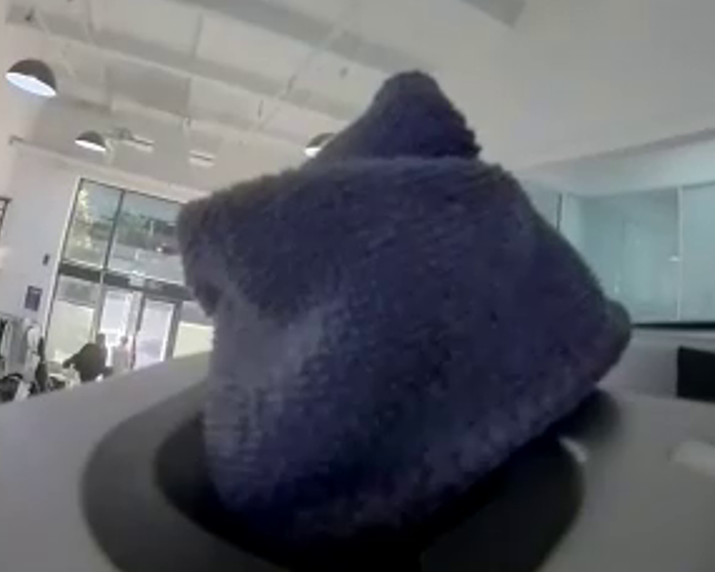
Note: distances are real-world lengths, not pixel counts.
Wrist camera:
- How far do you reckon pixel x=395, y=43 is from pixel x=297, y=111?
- Looks like 1.71 m.
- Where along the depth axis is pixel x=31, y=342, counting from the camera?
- The camera is 4.37 m from pixel x=31, y=342.
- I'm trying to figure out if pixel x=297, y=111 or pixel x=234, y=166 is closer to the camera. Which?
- Closer: pixel x=297, y=111
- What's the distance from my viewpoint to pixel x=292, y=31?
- It's roughly 2.52 m from the lens.
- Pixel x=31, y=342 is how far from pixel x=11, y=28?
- It comes to 4.07 m.
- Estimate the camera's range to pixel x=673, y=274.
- 2.65 m from the camera.
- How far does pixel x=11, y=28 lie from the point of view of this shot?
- 2.35 m, roughly.
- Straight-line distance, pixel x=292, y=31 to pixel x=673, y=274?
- Close to 3.68 m.
